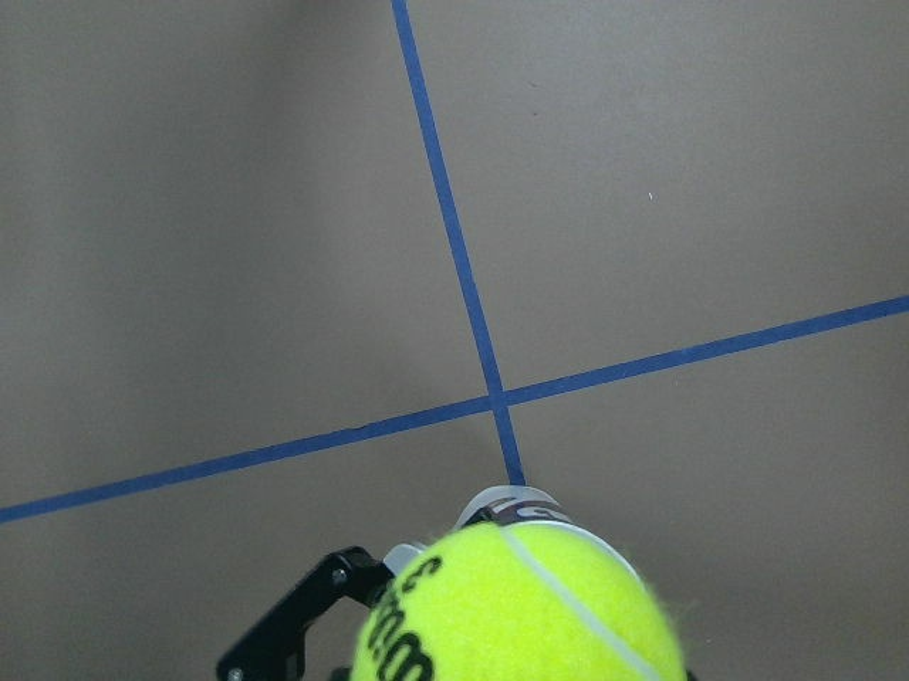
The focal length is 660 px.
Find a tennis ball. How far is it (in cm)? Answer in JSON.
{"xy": [521, 602], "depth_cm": 11.9}
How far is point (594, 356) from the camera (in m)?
0.432
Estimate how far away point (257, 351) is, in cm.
45.3
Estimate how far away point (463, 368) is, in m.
0.439
